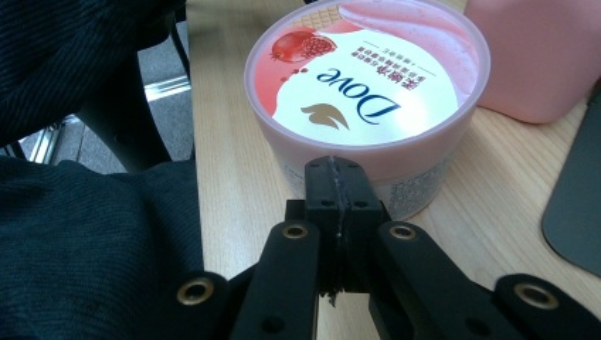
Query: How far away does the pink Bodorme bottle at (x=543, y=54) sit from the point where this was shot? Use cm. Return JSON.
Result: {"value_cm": 13.9}
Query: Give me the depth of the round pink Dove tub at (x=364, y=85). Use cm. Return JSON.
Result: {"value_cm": 9.9}
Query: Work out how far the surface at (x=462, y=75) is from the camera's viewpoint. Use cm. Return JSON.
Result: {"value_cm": 9.4}
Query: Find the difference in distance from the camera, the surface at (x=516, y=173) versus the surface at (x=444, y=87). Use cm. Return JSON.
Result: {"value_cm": 6.7}
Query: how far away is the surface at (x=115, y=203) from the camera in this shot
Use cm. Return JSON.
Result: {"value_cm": 20.2}
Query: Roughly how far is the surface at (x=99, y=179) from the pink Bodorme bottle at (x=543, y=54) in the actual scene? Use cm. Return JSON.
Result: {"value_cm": 27.5}
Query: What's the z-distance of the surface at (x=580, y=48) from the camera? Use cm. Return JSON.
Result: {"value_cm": 12.8}
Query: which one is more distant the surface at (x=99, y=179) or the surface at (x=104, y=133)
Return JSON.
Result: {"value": "surface at (x=104, y=133)"}
